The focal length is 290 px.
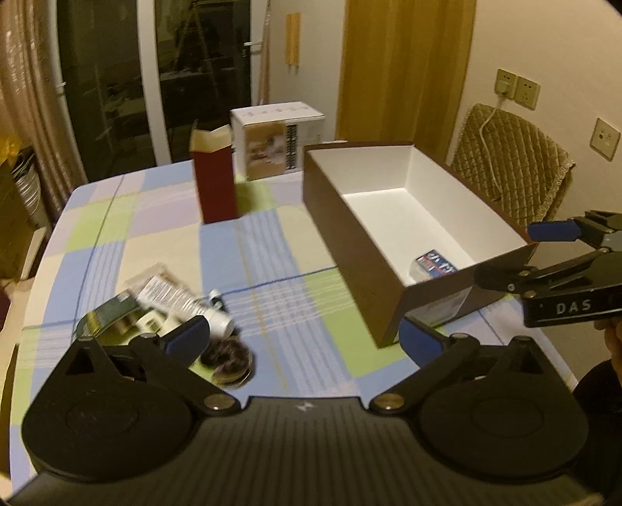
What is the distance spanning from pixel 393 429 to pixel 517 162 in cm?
91.6

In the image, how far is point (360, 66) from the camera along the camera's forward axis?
0.682 metres

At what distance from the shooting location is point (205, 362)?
29.1 centimetres

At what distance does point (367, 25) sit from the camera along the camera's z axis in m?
0.600

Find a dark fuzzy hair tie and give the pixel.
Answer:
(228, 356)

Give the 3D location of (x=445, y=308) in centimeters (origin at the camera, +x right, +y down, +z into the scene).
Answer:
(17.1, 7.5, 31.9)

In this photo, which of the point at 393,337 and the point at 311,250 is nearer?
the point at 393,337

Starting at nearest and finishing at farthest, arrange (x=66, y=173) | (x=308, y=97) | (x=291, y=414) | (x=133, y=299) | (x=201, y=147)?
(x=291, y=414) < (x=133, y=299) < (x=201, y=147) < (x=308, y=97) < (x=66, y=173)

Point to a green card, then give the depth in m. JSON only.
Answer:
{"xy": [110, 311], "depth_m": 0.322}

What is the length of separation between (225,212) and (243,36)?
155.8 cm

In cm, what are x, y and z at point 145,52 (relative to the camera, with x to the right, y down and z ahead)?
(-85.8, -105.3, 113.1)

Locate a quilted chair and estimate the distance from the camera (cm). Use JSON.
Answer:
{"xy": [509, 164], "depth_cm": 69.2}

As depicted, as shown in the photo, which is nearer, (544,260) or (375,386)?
(375,386)

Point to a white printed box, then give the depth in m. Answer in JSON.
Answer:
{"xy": [276, 140], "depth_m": 0.581}

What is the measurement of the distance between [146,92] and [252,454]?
1.769 meters

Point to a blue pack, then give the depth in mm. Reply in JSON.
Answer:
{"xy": [435, 265], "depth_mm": 401}

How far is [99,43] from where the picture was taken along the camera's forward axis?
1059mm

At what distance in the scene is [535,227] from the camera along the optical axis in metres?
0.189

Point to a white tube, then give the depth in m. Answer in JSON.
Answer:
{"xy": [182, 301], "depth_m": 0.336}

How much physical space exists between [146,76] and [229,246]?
1422 mm

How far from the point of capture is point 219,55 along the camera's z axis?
1466 mm

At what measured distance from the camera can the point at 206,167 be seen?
0.432 m

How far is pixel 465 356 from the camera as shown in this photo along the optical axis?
0.075 meters
